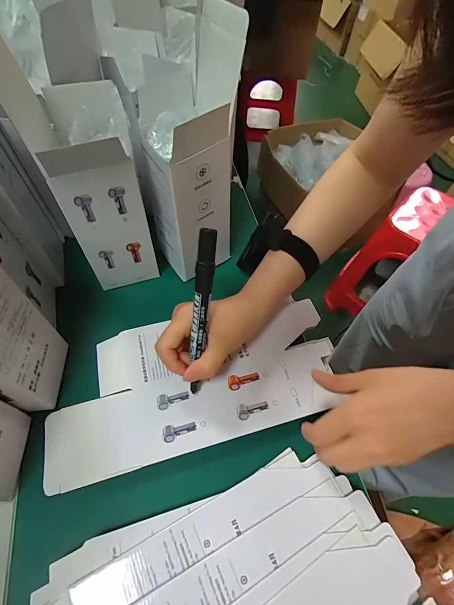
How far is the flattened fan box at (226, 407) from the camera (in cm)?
32.0
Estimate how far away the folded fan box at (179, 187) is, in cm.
34.2
